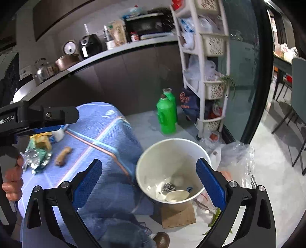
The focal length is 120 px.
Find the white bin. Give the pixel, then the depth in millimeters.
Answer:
(172,167), 438 millimeters

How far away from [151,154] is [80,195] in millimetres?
305

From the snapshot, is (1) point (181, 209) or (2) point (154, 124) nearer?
(1) point (181, 209)

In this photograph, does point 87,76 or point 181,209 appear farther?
point 87,76

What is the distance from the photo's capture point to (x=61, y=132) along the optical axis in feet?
1.10

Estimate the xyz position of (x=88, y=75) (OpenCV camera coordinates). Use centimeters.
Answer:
(-63.5, -55.1, 101.3)

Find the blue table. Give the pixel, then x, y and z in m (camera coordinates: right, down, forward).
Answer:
(99, 133), at (-0.136, 0.015, 0.299)

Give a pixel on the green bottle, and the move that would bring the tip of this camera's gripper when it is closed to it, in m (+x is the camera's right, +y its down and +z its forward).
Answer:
(167,114), offset (0.137, -0.143, 0.778)

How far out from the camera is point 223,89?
61.9 centimetres

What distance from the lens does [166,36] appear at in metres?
0.84

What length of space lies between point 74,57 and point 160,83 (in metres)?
1.11

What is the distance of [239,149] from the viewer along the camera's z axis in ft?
1.87

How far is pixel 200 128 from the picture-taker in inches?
33.07

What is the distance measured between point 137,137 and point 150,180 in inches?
29.22

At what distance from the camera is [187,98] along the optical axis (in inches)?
34.04

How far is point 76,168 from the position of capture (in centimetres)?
21.9

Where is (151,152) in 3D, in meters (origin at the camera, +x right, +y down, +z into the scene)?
(0.006, 0.075, 0.359)

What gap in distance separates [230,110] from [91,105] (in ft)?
3.48

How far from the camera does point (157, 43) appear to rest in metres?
0.86

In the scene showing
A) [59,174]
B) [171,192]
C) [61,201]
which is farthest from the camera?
[171,192]
